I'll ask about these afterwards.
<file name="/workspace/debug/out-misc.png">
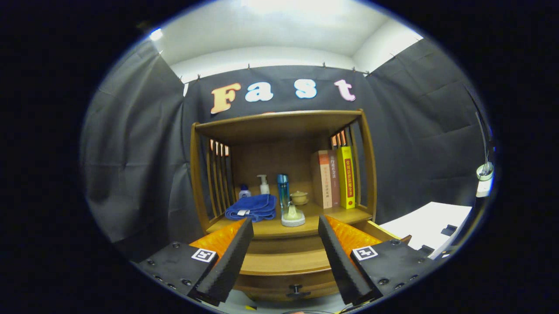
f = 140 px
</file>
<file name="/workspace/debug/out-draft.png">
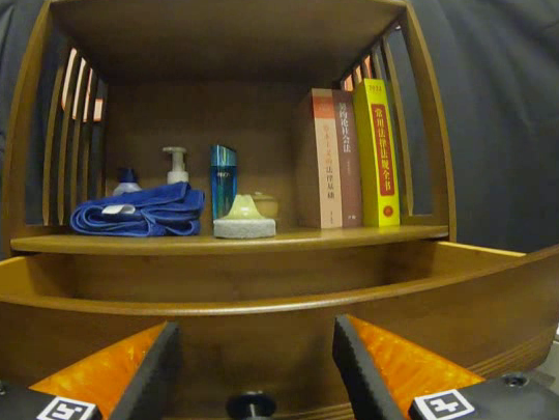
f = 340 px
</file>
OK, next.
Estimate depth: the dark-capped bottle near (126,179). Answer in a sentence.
The dark-capped bottle near (126,179) is at a depth of 65.6 cm.
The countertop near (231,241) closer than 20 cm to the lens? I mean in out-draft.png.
Nope.
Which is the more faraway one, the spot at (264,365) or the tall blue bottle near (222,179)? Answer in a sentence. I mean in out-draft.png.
Of the two, the spot at (264,365) and the tall blue bottle near (222,179), the farther is the tall blue bottle near (222,179).
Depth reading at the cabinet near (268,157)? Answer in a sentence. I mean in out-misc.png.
Along the camera's viewing axis, the cabinet near (268,157) is 75.8 cm out.
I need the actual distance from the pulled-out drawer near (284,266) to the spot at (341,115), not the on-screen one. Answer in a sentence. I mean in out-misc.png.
The distance from the pulled-out drawer near (284,266) to the spot at (341,115) is 58.3 cm.
